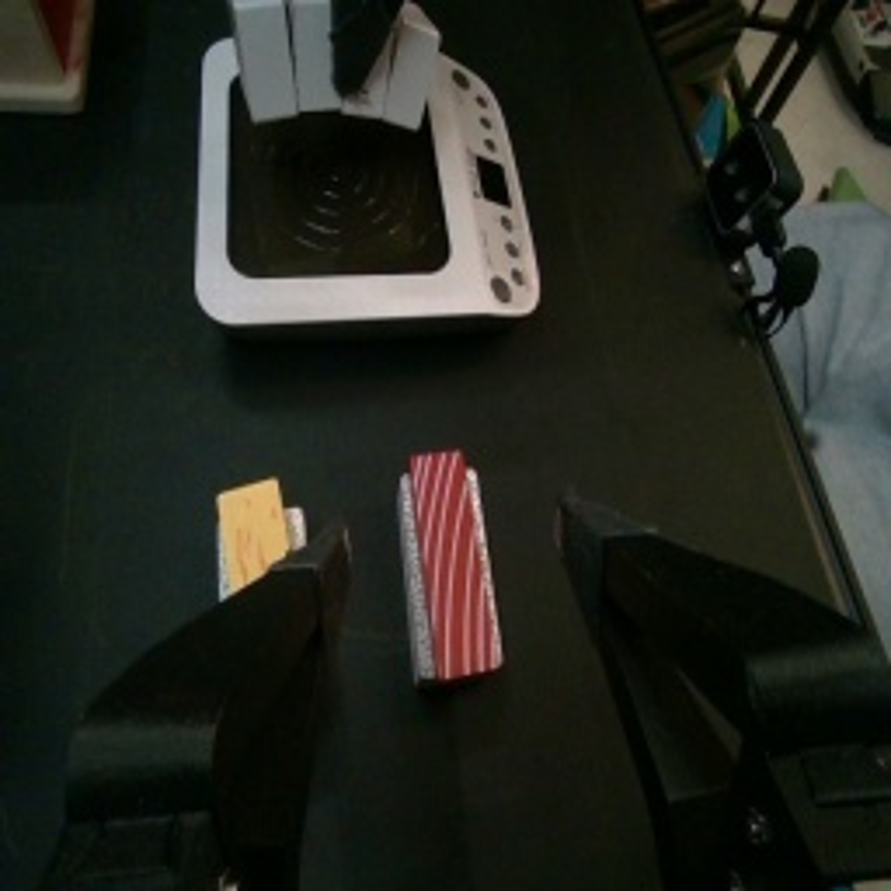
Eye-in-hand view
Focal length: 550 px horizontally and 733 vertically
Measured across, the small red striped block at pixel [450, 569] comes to 36 millimeters.
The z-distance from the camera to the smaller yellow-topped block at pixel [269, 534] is 212 millimeters.
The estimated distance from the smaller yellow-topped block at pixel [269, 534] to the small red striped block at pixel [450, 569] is 73 millimeters.
